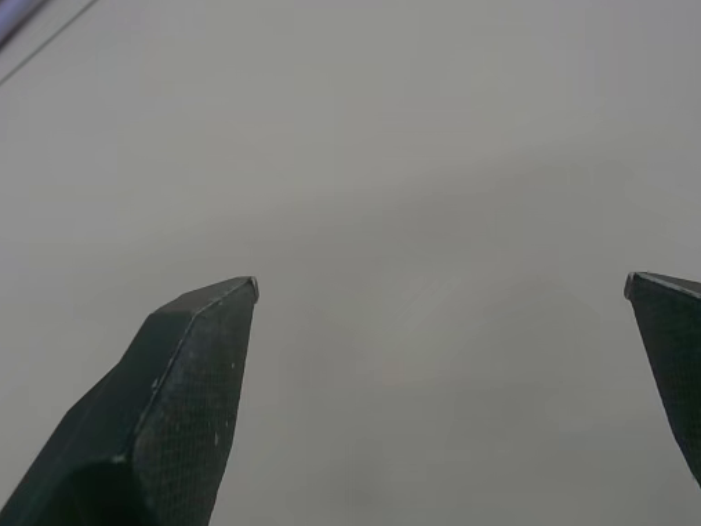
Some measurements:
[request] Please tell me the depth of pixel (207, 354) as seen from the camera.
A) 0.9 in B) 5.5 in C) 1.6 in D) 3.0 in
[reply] D
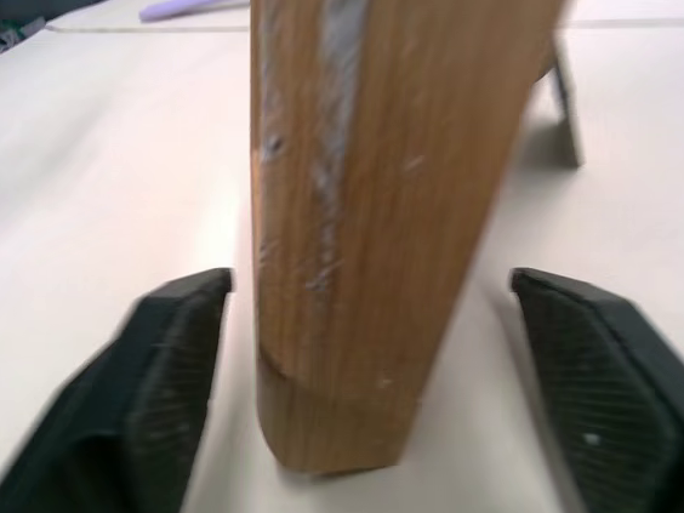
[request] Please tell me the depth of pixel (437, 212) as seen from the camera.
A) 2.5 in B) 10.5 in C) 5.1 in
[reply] A
